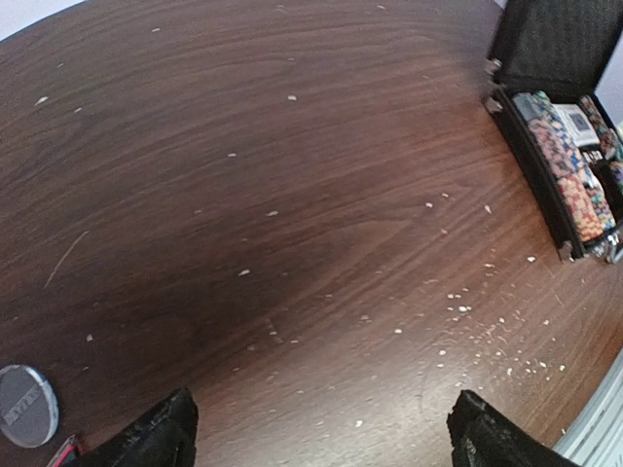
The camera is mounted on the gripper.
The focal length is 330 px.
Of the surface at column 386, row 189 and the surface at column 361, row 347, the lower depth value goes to the surface at column 361, row 347.
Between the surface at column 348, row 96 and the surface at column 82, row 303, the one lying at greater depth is the surface at column 348, row 96.
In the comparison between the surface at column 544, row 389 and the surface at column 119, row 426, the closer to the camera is the surface at column 119, row 426.
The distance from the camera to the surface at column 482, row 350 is 236 millimetres.
